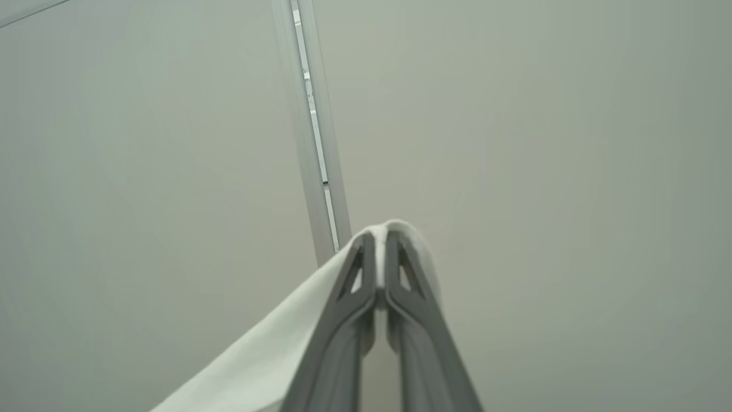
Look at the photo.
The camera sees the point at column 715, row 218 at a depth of 54.3 cm.
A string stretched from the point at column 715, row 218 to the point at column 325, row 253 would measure 61.4 cm.
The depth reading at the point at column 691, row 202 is 54.9 cm.
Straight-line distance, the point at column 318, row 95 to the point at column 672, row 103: 55.5 cm.
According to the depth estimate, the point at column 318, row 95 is 64.7 cm from the camera.
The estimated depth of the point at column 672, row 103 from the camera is 54.7 cm.
